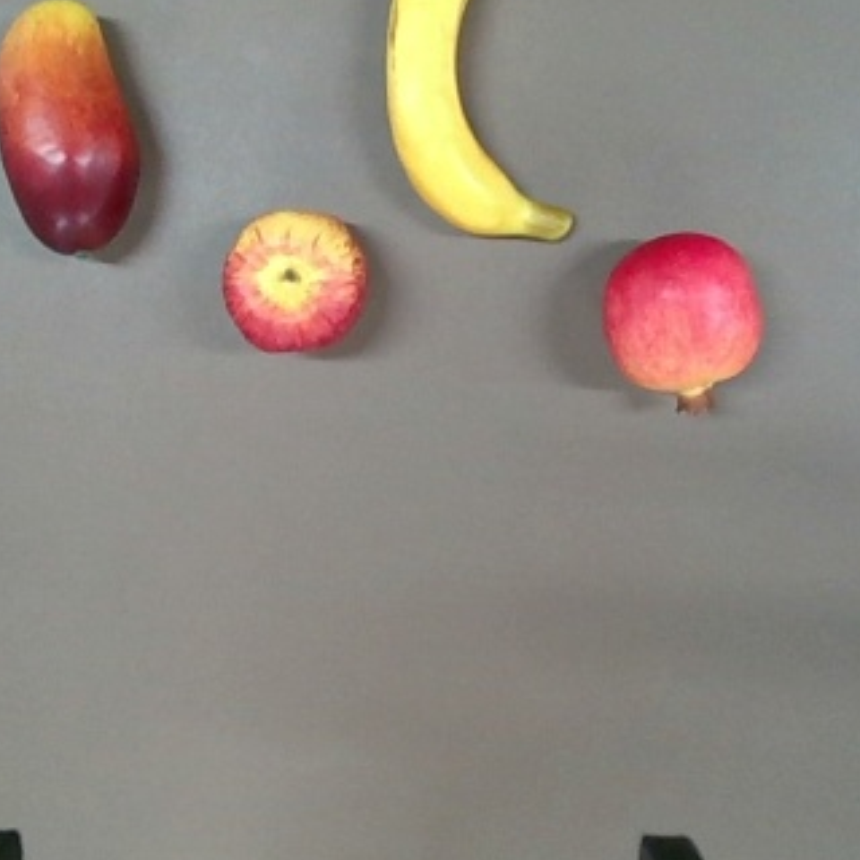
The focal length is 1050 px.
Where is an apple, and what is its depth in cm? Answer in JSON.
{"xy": [294, 280], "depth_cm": 49.7}
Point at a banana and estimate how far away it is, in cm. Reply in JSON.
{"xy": [455, 176], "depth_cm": 50.9}
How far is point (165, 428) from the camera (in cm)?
58.0
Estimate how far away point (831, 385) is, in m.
0.55
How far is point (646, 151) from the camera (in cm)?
53.5
